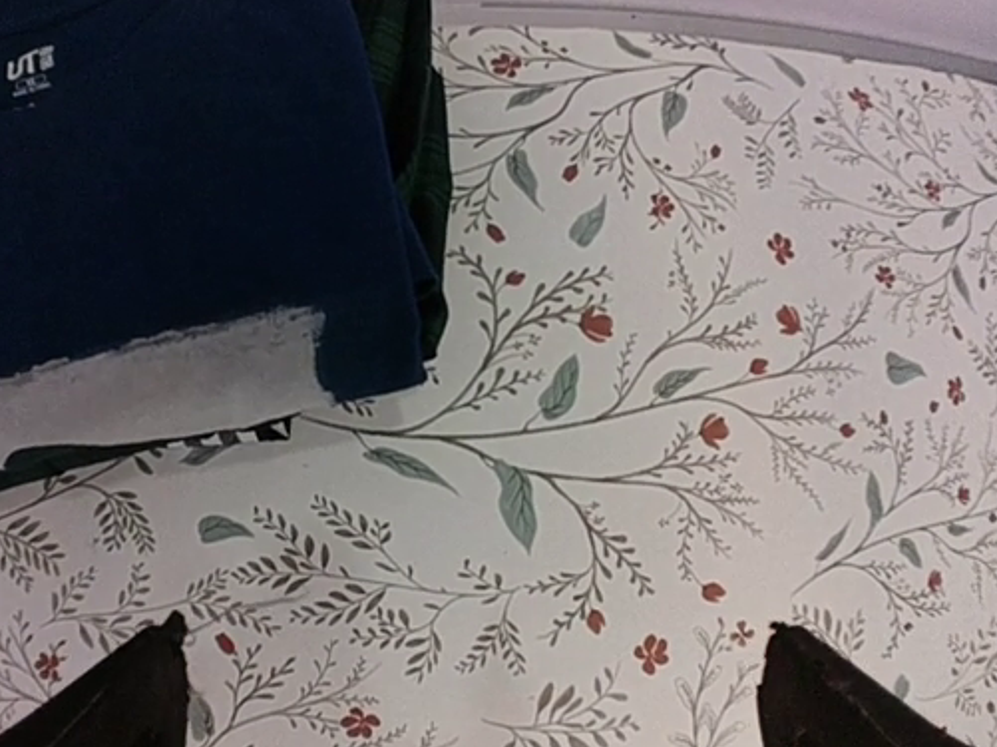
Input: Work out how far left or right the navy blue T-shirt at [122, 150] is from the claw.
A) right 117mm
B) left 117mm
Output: B
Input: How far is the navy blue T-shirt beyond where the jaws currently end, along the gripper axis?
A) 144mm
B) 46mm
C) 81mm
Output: A
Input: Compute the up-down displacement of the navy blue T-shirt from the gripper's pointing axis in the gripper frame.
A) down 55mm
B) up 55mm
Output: B
